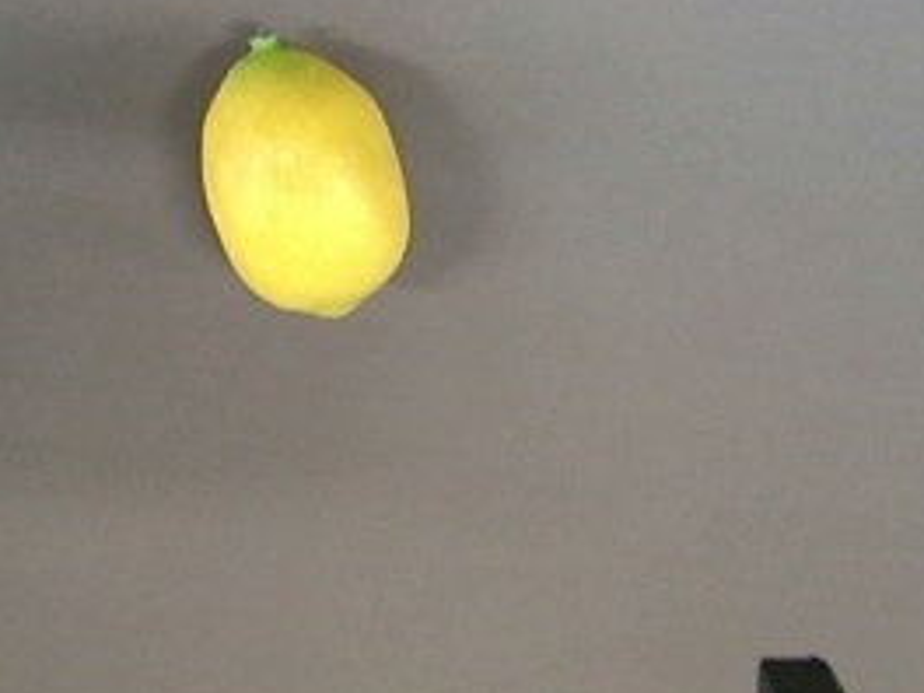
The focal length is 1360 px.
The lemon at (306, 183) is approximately 6.6 centimetres in width.
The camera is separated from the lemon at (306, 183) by 41.2 centimetres.
